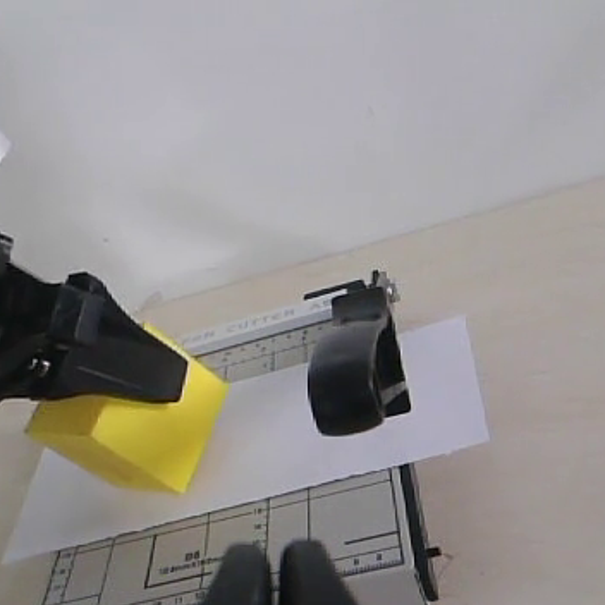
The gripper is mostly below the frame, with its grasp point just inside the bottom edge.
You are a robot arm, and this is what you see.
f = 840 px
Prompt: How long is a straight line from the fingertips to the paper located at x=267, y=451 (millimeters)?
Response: I estimate 312 millimeters.

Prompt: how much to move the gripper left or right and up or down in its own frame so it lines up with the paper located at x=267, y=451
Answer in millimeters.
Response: Move the gripper 2 millimeters to the left and 115 millimeters down.

